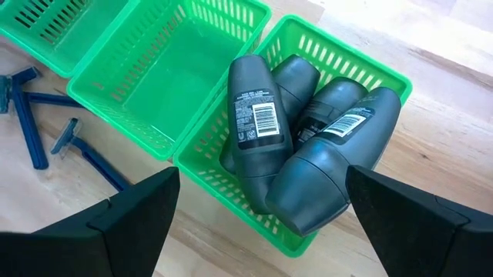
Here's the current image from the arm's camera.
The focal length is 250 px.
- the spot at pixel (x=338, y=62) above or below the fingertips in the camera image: above
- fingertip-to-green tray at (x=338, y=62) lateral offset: 6 centimetres to the right
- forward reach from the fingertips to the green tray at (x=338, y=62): 12 centimetres
